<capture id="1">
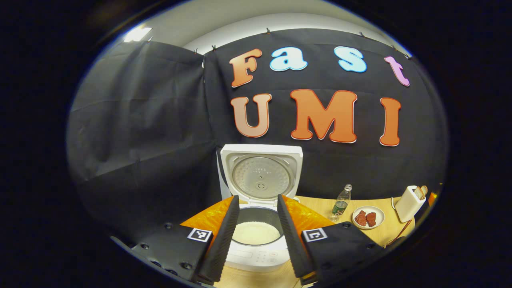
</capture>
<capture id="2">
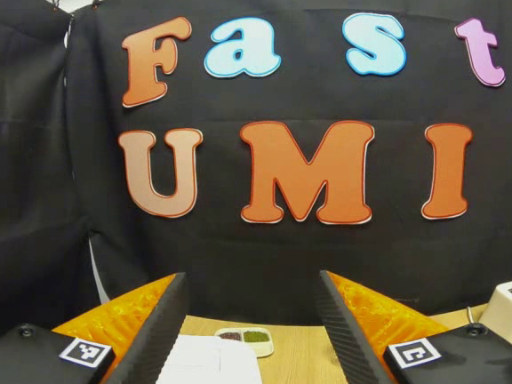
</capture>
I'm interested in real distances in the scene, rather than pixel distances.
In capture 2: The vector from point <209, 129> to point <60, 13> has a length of 95.2 cm.
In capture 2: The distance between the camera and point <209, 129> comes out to 78.5 cm.
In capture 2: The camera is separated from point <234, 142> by 77.1 cm.
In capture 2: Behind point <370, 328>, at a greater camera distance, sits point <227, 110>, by 66.9 cm.
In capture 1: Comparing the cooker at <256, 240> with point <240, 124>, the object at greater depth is point <240, 124>.
